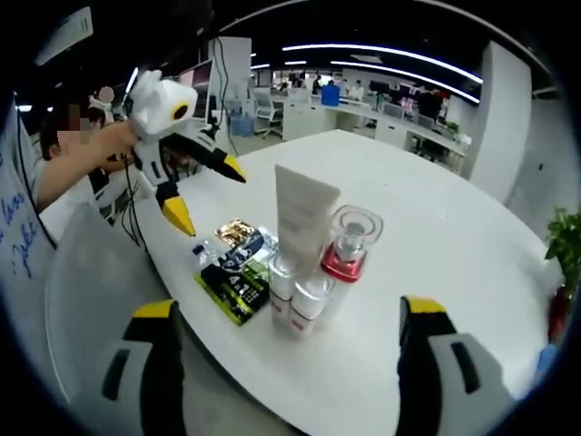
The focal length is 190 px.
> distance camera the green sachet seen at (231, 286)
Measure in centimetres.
25.9 centimetres.
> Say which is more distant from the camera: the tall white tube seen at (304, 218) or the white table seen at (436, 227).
The white table.
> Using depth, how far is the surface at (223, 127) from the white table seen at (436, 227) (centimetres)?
230.2 centimetres.
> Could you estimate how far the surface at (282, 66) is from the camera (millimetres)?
4212 millimetres.
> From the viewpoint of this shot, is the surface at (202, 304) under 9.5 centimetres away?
No.
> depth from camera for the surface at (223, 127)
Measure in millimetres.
2031 millimetres.
